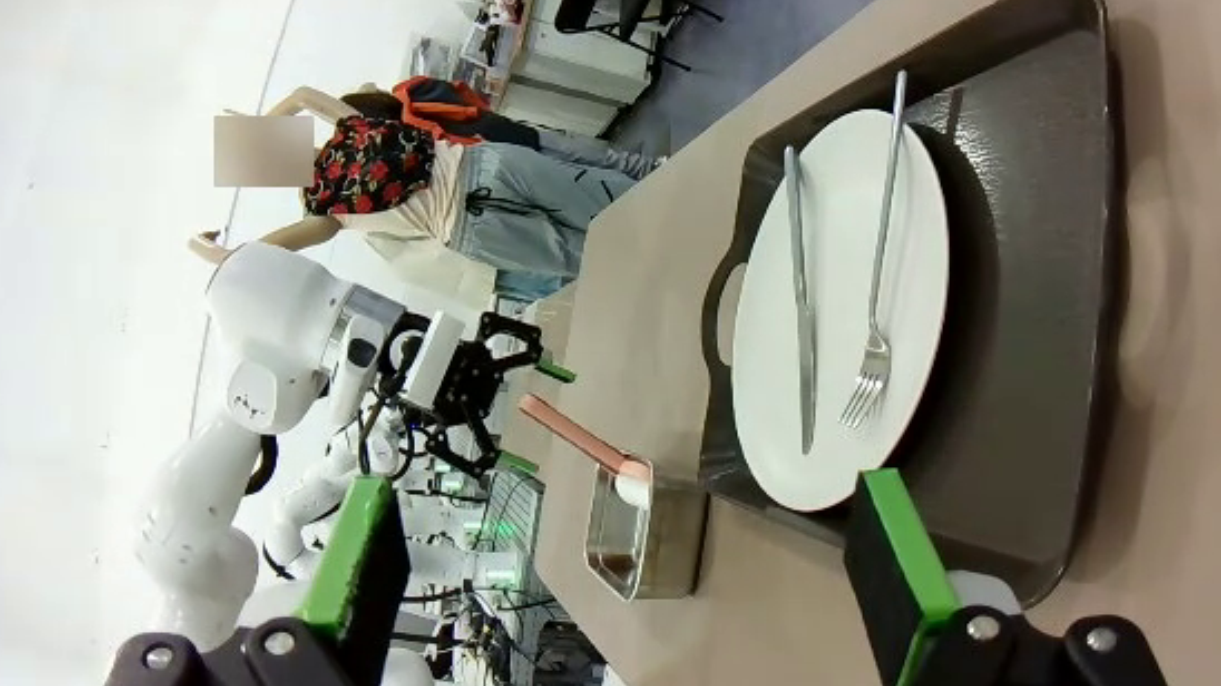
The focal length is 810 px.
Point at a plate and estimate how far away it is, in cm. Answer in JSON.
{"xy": [843, 163], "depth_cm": 52.4}
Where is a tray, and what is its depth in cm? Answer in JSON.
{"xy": [1014, 116], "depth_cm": 38.6}
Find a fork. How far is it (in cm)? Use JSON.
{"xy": [872, 379], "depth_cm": 45.2}
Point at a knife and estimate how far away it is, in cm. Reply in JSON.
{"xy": [792, 168], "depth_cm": 57.6}
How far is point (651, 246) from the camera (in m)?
0.983
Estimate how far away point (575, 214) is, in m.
2.074
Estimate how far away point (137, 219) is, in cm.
368.0
